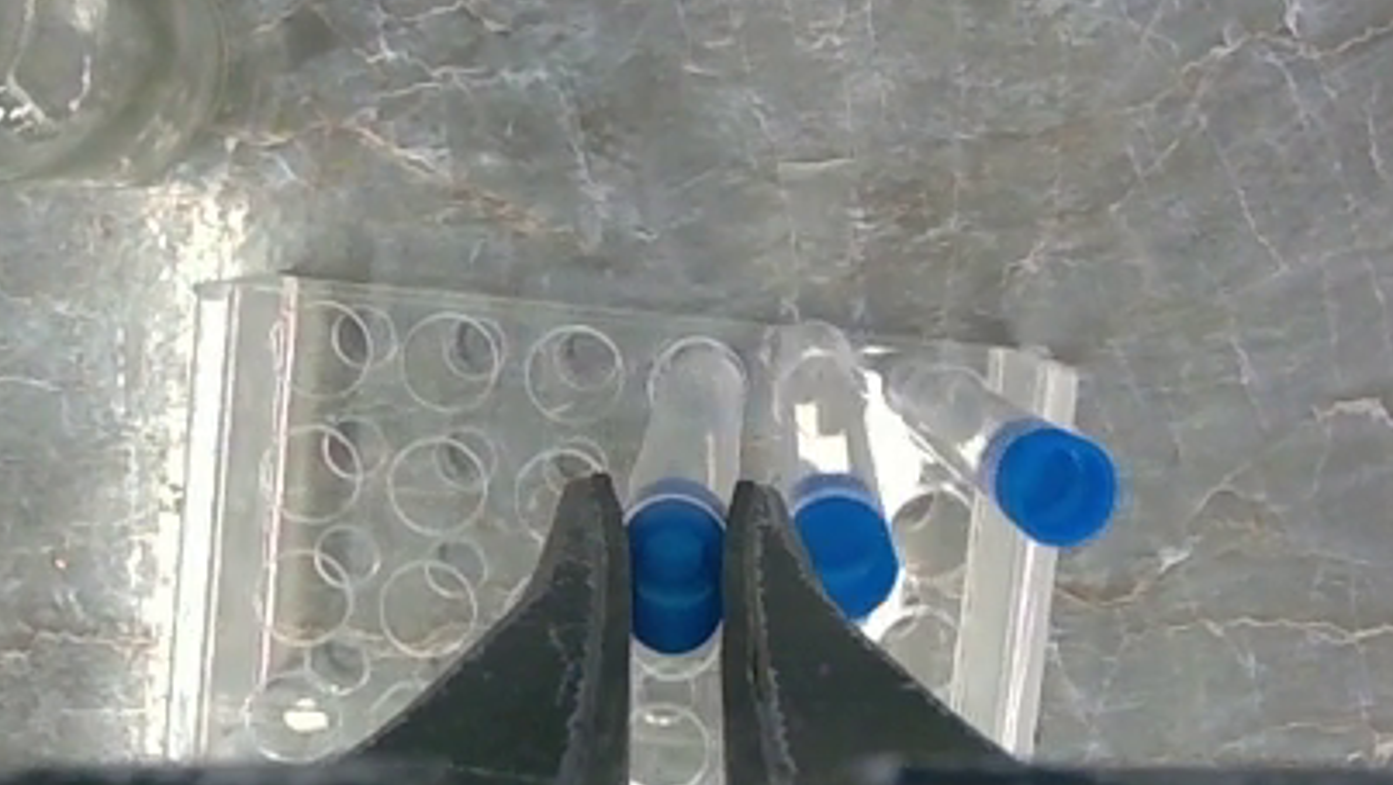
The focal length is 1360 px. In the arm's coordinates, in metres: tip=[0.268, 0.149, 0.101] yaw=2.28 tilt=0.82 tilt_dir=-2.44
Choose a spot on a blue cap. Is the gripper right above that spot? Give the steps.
Blue cap: at (1052, 478)
Spot straight below the gripper: (687, 516)
Offset right in the image ≈ 0.040 m
Offset up in the image ≈ 0.004 m
Image right, in the arm's axes = (cos(yaw), sin(yaw)) = (cos(2.28), sin(2.28)) = (-0.651, 0.759)
Image up, in the arm's axes = (-sin(yaw), cos(yaw)) = (-0.759, -0.651)
Move = offset right · image right + offset up · image up = 0.040 · (-0.651, 0.759) + 0.004 · (-0.759, -0.651) = (-0.029, 0.028) m
New position = tip + move = (0.268, 0.149) + (-0.029, 0.028) = (0.239, 0.177) m
Distance to move = √((-0.029)² + 0.028²) = 0.040 m
Lined up (within 0.02 m)? 0.040 ≥ 0.02, so no
